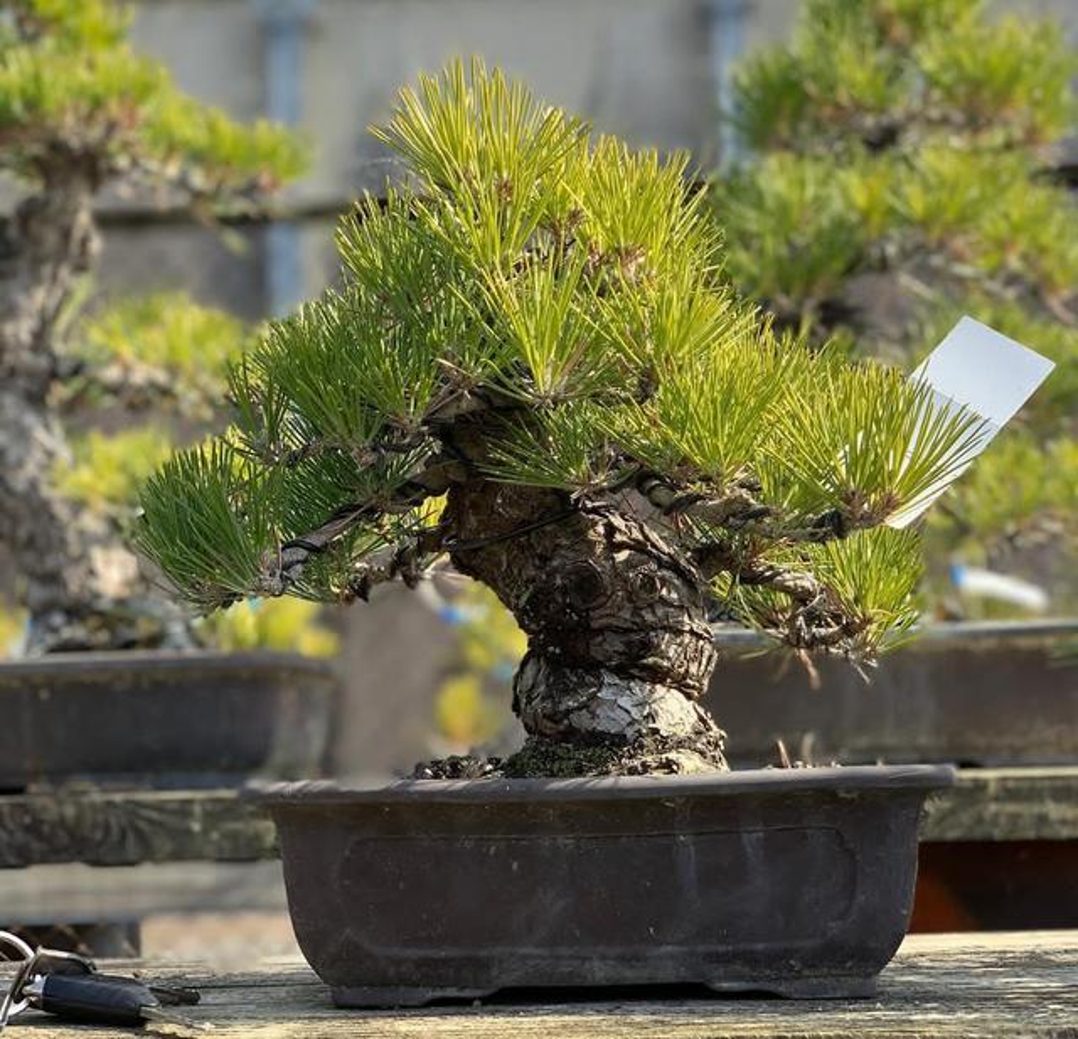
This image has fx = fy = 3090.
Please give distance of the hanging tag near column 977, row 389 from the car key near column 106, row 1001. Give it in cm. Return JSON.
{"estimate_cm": 44.7}

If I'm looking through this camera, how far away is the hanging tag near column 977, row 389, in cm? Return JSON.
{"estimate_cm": 132.1}

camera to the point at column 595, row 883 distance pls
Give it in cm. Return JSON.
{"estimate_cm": 129.0}

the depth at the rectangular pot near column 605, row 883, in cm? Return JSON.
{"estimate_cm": 129.0}

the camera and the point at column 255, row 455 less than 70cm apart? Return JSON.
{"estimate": false}

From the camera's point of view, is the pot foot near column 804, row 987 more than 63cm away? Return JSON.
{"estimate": true}

